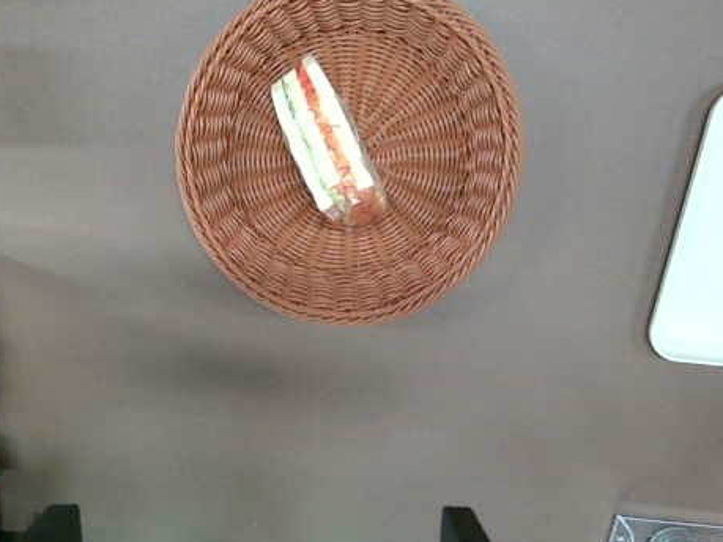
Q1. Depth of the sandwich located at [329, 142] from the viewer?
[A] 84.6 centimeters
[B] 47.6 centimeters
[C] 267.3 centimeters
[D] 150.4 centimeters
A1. B

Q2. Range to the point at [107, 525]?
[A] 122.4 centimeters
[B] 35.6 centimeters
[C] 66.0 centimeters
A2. C

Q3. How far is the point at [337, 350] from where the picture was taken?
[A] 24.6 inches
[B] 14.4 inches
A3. A

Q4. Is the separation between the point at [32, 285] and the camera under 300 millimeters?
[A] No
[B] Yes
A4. A

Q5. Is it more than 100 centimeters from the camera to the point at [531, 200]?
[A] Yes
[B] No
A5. B

